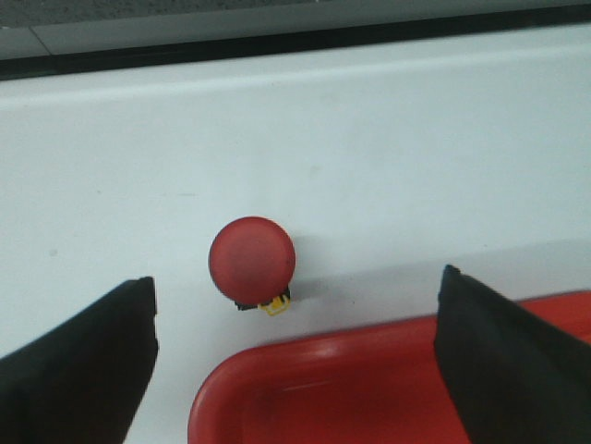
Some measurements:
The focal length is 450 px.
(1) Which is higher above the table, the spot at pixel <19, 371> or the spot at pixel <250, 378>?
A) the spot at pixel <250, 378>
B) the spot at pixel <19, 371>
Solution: B
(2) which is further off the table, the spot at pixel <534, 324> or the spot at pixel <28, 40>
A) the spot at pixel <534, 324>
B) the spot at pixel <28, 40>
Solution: A
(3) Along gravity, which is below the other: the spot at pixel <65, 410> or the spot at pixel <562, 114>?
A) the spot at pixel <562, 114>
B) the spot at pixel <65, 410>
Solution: A
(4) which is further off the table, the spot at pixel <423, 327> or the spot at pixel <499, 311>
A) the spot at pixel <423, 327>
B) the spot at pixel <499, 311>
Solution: B
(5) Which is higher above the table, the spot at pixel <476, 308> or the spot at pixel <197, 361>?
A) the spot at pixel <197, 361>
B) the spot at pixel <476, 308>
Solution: B
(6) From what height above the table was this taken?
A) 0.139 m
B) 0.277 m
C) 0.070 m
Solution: B
